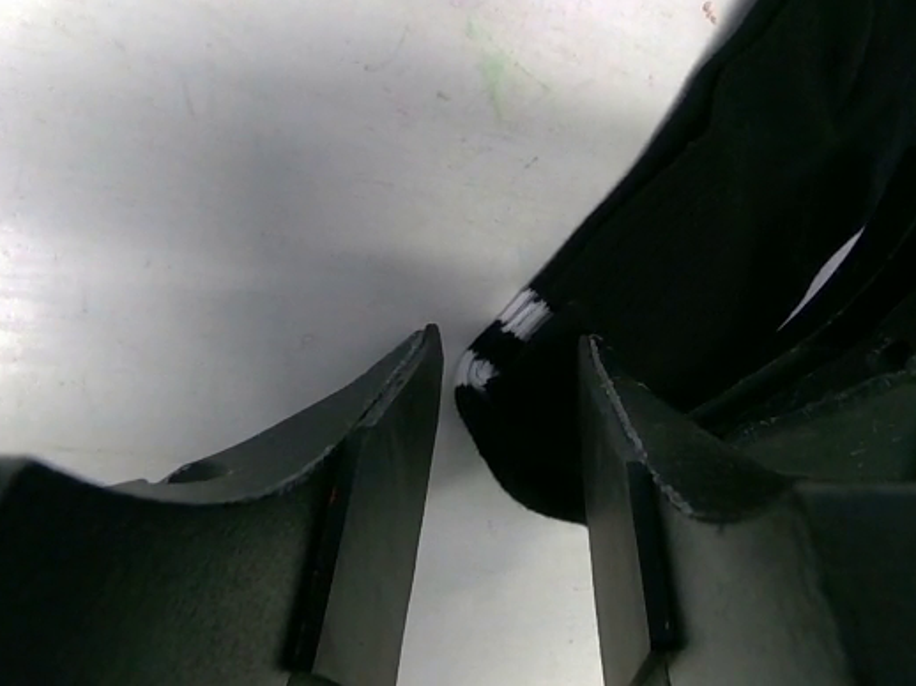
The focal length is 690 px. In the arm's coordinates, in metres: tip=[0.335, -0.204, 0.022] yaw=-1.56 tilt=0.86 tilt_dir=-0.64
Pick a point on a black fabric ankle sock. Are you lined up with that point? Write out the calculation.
Black fabric ankle sock: pixel (856, 62)
Where the gripper would land if lowered straight down: (476, 332)
Error right in the picture ≈ 0.116 m
Error up in the picture ≈ 0.064 m
Picture right, in the arm's axes = (cos(yaw), sin(yaw)) = (cos(-1.56), sin(-1.56)) = (0.011, -1.000)
Picture up, in the arm's axes = (-sin(yaw), cos(yaw)) = (1.000, 0.011)
Move = error right × picture right + error up × picture up = 0.116 × (0.011, -1.000) + 0.064 × (1.000, 0.011) = (0.065, -0.115) m
Target = tip + move = (0.335, -0.204) + (0.065, -0.115) = (0.400, -0.319) m
Length of the move = √(0.065² + (-0.115)²) = 0.132 m
Lined up (within 0.02 m)? 0.132 ≥ 0.02, so no
